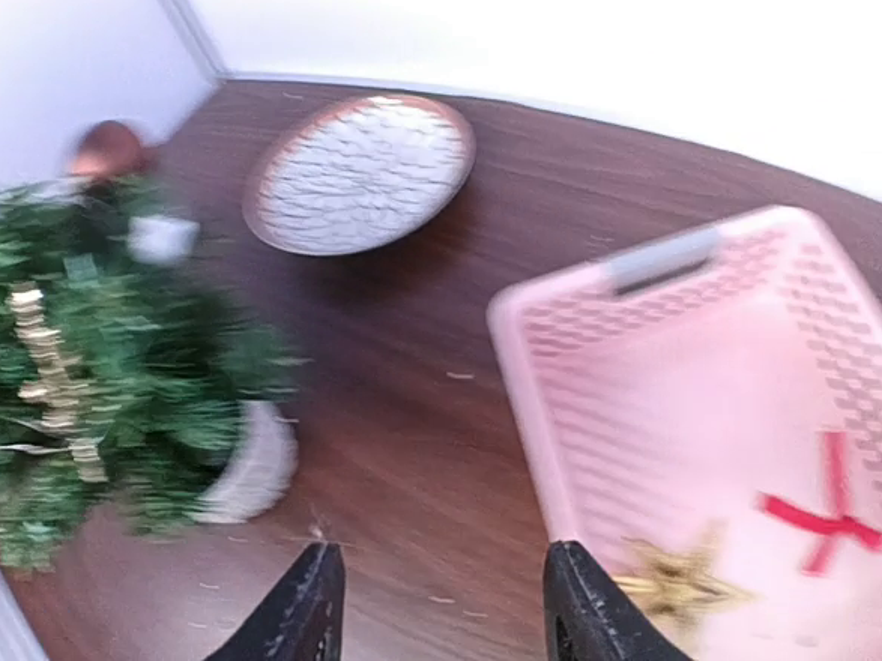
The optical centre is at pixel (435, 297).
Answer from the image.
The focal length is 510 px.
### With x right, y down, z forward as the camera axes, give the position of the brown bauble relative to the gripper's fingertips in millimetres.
(-156, -122, 109)

